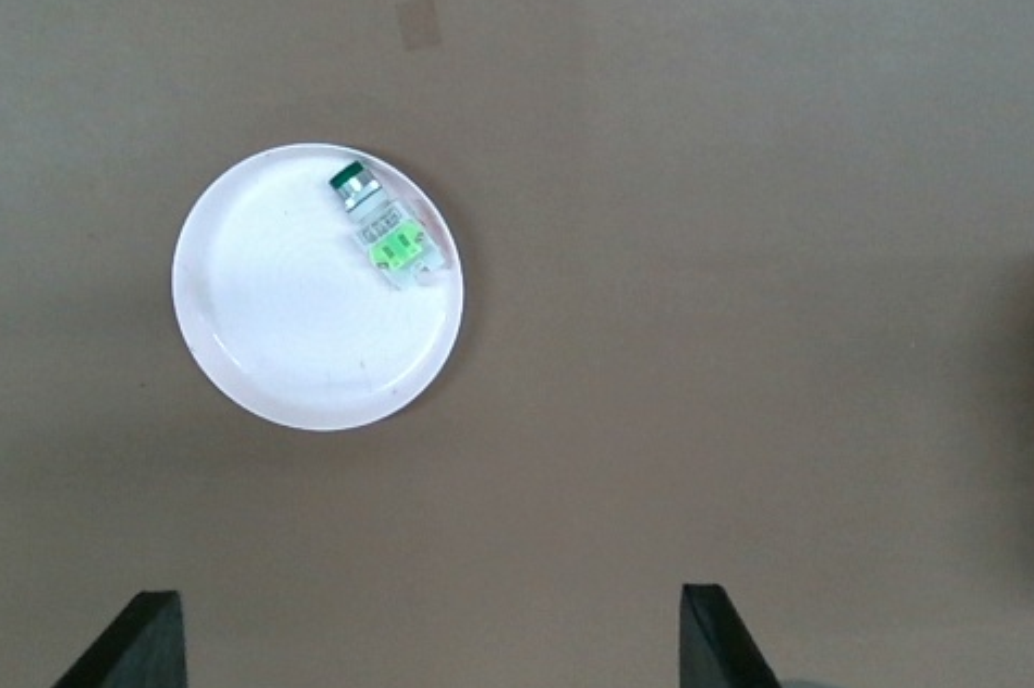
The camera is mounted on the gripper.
the white plate at (294, 322) width: 18.7 centimetres
